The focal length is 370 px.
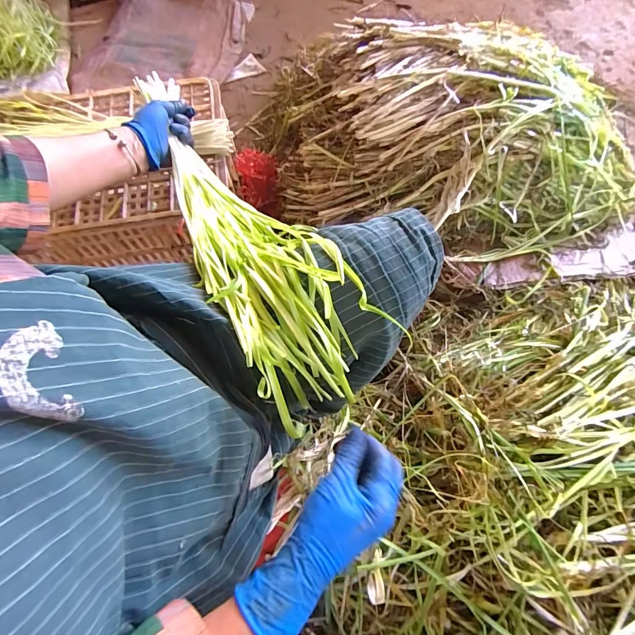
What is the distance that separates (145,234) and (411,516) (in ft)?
1.895

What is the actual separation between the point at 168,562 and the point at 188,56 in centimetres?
127.7

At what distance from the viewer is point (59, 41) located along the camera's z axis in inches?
43.35

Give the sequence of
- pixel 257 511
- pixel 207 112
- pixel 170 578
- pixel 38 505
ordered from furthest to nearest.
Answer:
pixel 207 112, pixel 257 511, pixel 170 578, pixel 38 505

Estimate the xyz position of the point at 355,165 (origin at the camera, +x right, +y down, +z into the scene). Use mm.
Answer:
(62, -249, 602)

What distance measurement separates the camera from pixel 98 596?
23.8 cm

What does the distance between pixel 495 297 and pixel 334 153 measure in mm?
372

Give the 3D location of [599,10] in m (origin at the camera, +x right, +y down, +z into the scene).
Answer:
(0.873, -0.950, 1.140)

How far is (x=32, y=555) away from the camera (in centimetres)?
18.7

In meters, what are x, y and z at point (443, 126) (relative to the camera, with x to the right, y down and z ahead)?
(0.195, -0.295, 0.570)

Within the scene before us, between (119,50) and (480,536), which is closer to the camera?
(480,536)

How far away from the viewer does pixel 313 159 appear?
0.633 m

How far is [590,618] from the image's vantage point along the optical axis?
47.5 centimetres

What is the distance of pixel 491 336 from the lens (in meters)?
0.623

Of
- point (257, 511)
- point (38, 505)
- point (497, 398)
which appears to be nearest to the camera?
point (38, 505)

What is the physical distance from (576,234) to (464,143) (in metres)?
0.291

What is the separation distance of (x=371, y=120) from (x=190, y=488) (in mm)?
543

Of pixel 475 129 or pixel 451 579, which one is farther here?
pixel 475 129

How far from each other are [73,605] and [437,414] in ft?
1.480

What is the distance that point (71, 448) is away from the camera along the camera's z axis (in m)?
0.219

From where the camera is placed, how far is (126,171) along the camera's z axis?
0.445 meters

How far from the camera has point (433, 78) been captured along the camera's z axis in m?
0.570
